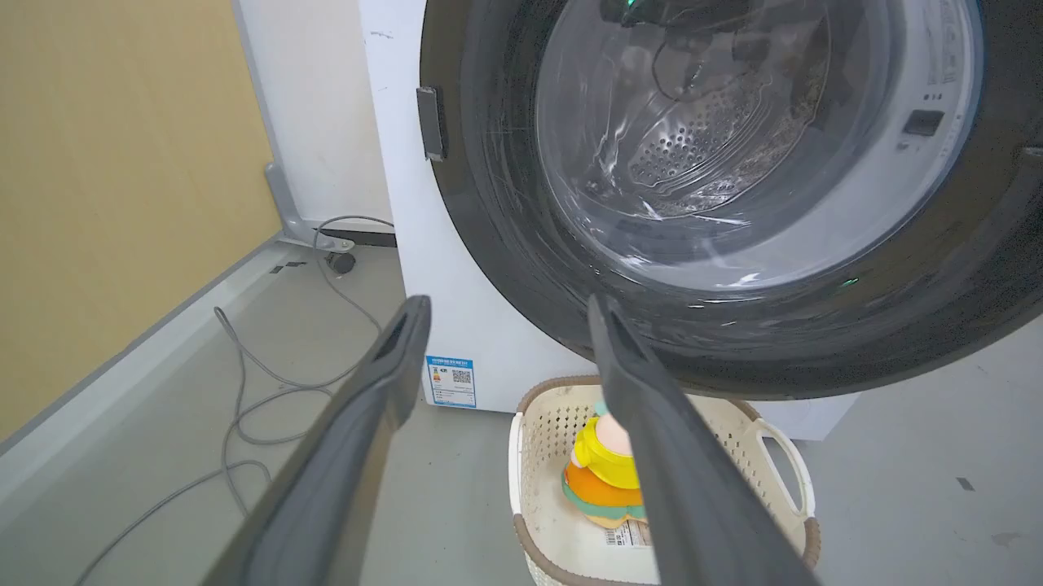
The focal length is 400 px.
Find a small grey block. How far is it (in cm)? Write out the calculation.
Location: (429, 123)
Edges: (427, 86), (436, 160)
Span in the image = √((436 − 427)² + (160 − 86)²) = 75 px
True span ≈ 6.2 cm
Distance = focal length × true span ÷ span in the image = 400 × 6.2 ÷ 75 = 33.1 cm
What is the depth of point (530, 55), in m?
0.343
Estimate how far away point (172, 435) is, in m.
0.637
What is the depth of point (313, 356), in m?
0.784
